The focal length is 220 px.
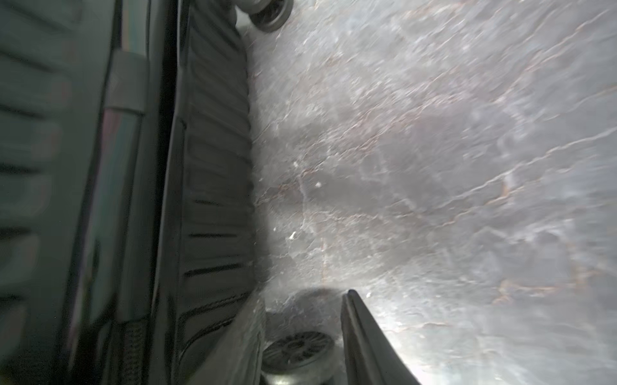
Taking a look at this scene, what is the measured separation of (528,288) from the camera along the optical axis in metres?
0.12

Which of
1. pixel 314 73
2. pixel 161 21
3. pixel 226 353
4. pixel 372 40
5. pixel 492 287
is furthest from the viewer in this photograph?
pixel 314 73

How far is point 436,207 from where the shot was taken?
141mm

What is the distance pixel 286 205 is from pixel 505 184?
0.501 feet

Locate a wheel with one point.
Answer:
(297,349)

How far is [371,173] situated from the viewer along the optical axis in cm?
16.5

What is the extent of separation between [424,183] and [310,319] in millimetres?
127

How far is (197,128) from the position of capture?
0.16 m

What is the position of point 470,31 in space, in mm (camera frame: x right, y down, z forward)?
(114, -99, 147)

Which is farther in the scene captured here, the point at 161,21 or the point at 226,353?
the point at 161,21

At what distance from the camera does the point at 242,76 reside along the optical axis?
236 mm

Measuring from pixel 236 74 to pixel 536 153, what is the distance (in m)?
0.24

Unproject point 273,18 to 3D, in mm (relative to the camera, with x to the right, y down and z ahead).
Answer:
(-33, -170, 232)

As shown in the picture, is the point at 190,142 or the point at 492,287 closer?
the point at 492,287

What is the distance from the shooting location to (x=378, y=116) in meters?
0.17

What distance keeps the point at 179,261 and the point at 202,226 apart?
0.088ft

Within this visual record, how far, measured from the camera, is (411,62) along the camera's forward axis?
0.534ft

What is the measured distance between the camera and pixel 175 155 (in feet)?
0.45
